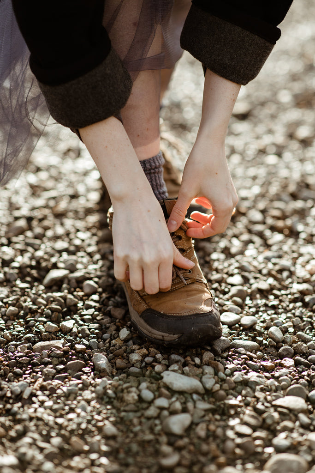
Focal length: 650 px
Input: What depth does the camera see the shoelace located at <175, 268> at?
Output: 76.3 centimeters
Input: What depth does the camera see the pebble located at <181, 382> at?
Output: 69.4 centimeters
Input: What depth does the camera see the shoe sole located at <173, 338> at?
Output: 72.5 centimeters
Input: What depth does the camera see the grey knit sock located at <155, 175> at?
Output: 82.5 centimeters
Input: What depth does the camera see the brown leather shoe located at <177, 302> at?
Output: 74.2 centimeters
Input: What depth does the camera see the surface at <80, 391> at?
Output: 69.3 centimeters
